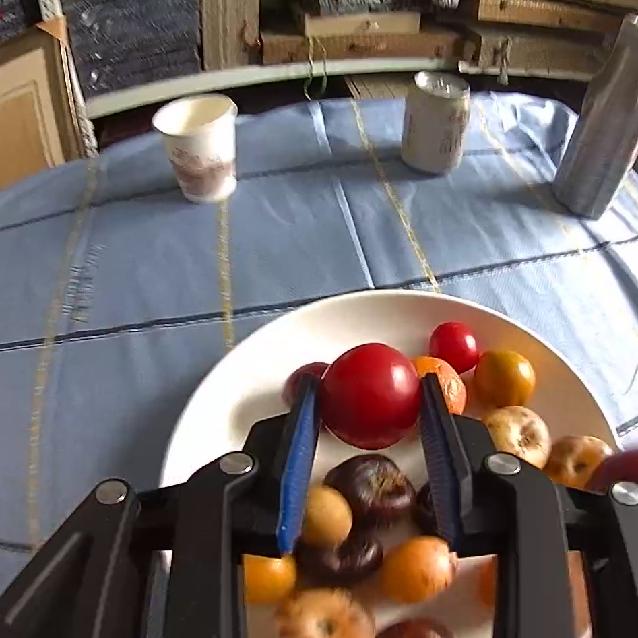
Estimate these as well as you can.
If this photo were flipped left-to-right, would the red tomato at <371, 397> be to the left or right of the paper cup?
left
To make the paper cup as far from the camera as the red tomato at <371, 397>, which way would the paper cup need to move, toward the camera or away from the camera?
toward the camera
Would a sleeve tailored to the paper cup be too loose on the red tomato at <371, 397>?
yes
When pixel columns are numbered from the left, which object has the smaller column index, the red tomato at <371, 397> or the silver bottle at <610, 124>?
the red tomato
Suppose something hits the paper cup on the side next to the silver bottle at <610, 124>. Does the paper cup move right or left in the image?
left
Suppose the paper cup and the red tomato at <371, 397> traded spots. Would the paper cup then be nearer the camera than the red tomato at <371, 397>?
yes
